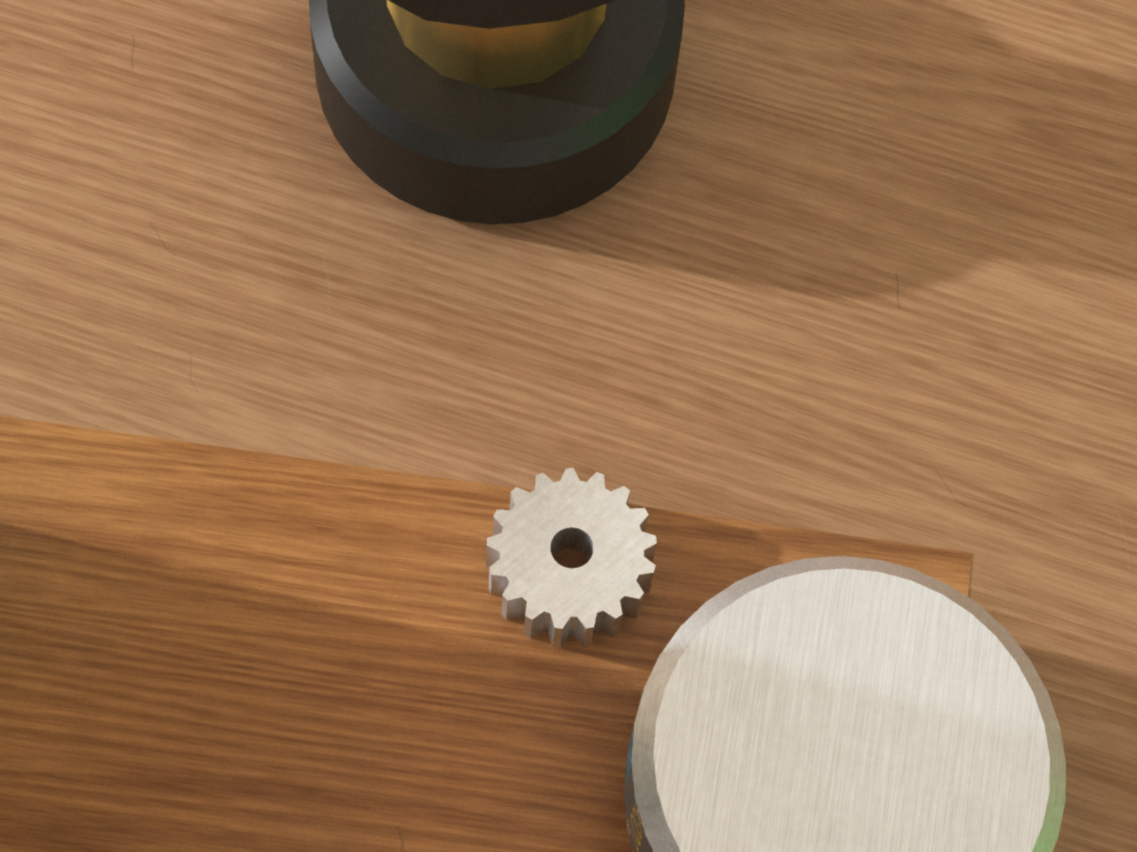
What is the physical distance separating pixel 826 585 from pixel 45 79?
21.6cm

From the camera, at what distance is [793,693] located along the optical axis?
0.52 meters

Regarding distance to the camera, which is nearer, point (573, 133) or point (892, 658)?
point (892, 658)

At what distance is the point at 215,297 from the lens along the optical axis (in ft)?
1.92

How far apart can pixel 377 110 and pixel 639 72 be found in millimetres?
56

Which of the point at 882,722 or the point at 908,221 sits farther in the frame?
the point at 908,221

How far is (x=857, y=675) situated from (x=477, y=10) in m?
0.15

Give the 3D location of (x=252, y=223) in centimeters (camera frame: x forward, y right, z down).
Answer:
(59.3, -7.0, -4.5)

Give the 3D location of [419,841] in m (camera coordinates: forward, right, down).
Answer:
(0.542, -0.030, 0.084)

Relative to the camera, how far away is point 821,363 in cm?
58.5

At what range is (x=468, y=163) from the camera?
0.56 metres

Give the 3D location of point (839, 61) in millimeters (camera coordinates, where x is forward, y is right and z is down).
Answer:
(613, 62, -84)

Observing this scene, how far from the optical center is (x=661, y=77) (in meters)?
0.57

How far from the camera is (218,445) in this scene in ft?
1.88

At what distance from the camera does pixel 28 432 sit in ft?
1.88

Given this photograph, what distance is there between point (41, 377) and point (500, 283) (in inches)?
4.02

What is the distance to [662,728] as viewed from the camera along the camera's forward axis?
517 mm

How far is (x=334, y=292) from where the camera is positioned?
0.59 metres

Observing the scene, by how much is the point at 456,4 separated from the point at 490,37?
3.5 centimetres

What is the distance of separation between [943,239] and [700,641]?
126 millimetres
